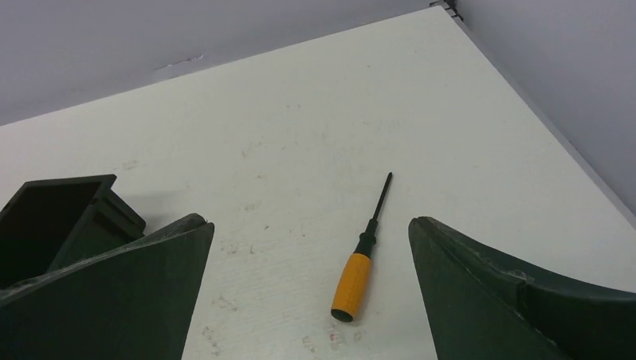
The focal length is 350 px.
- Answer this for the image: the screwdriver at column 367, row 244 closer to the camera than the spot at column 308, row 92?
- yes
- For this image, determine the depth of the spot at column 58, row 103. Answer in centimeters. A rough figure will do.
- The spot at column 58, row 103 sits about 65 centimeters away.
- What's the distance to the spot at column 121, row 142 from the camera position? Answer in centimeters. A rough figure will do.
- About 51 centimeters from the camera.
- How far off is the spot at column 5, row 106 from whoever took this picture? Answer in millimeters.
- The spot at column 5, row 106 sits about 646 millimeters away.
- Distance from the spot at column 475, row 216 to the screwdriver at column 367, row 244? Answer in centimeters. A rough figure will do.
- Looks like 10 centimeters.
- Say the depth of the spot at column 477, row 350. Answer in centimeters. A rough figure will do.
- The camera is 9 centimeters from the spot at column 477, row 350.
